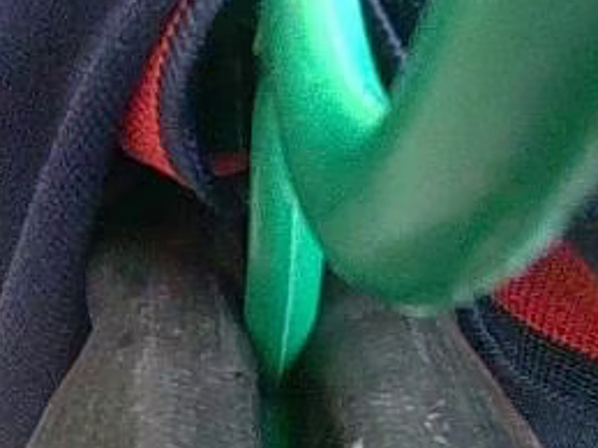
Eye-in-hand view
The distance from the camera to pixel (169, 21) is 78 mm.
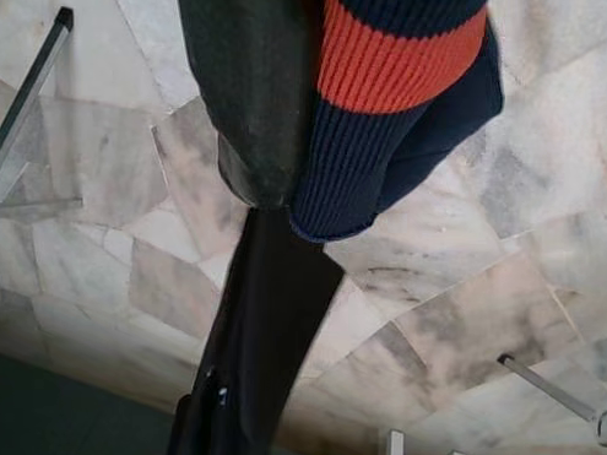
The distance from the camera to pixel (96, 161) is 1016 mm.
